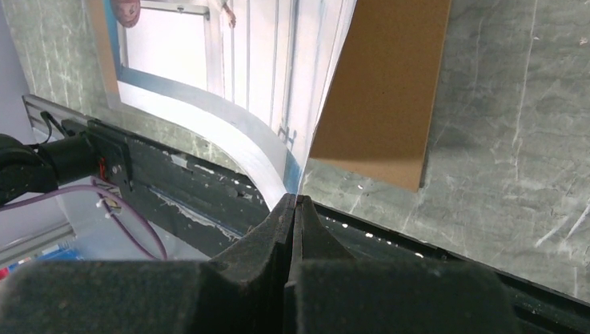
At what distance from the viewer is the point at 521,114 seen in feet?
0.55

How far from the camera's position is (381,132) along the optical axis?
218 millimetres

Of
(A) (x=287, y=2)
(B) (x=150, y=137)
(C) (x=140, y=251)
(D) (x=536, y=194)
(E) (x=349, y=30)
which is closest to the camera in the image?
(D) (x=536, y=194)

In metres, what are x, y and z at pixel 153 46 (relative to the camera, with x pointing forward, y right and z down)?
(0.355, -0.144, -0.123)

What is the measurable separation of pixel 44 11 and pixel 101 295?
0.62 meters

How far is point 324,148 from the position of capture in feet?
0.83

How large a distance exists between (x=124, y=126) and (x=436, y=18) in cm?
41.0

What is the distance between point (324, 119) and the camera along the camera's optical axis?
244mm

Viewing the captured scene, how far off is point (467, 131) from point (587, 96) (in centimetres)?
5.4

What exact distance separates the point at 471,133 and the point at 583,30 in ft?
0.22

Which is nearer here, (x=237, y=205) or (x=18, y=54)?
(x=237, y=205)

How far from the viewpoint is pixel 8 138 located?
450 mm

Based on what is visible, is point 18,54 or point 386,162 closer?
point 386,162

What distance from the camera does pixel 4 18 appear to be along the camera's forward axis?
2.052 ft

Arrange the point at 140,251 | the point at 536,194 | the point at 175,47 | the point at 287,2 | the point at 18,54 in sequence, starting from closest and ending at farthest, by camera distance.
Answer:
the point at 536,194, the point at 287,2, the point at 175,47, the point at 140,251, the point at 18,54

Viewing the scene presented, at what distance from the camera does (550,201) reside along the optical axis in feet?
0.56

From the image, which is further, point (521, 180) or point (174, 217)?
point (174, 217)

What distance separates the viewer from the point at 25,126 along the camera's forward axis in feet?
2.32

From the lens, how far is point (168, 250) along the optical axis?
48.8 cm

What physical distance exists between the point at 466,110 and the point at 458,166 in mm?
33

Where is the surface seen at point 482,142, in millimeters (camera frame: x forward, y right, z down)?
(183, 102, -13)

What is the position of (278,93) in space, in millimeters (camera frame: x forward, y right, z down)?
(266, -12, -57)

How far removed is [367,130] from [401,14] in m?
0.07
